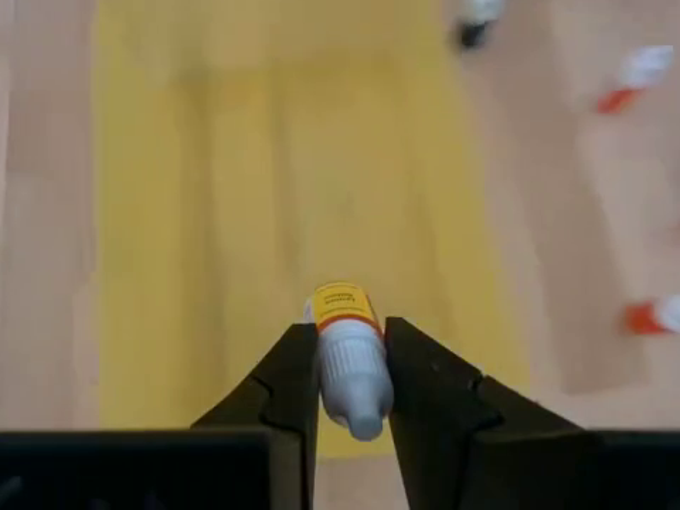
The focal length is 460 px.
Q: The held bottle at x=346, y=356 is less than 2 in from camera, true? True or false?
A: False
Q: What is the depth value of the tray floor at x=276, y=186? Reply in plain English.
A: 11.2 in or so.
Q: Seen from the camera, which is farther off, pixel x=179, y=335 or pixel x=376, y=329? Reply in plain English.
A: I'd go with pixel x=179, y=335.
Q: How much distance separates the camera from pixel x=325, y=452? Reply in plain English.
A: About 9.6 in from the camera.
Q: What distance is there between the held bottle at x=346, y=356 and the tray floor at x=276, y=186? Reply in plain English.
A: Looks like 8.2 in.
